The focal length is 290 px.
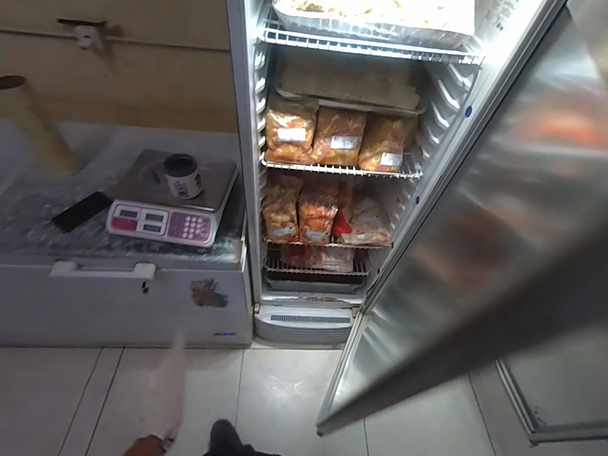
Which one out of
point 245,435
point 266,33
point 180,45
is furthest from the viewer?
point 245,435

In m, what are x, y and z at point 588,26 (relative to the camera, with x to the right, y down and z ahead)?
(0.432, -0.306, 0.443)

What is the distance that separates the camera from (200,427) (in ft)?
4.62

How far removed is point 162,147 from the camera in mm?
1155

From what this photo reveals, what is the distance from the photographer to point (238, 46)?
52.2 cm

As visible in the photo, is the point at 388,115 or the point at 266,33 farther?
the point at 388,115

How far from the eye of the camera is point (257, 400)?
1.49 m

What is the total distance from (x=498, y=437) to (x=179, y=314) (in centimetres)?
158.1

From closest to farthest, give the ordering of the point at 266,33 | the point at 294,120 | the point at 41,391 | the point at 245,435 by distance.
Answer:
1. the point at 266,33
2. the point at 294,120
3. the point at 41,391
4. the point at 245,435

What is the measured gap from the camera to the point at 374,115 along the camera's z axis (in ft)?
2.56

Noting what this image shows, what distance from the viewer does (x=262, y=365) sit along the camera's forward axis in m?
1.54

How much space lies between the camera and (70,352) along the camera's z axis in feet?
3.65

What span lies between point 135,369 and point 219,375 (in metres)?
0.50

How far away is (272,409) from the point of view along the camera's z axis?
1.47 metres

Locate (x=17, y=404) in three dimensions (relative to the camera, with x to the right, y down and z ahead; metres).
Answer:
(-0.977, 0.603, 0.999)

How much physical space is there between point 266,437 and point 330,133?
56.47 inches

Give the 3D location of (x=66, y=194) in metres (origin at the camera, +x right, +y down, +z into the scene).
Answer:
(-0.848, -0.120, 1.043)

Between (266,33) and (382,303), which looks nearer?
(266,33)

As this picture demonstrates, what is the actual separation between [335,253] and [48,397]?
1.18 meters

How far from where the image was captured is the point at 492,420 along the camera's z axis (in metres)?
1.44

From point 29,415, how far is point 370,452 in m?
1.33

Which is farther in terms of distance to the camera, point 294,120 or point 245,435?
point 245,435

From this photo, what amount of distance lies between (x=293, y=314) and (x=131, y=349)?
69.0 cm
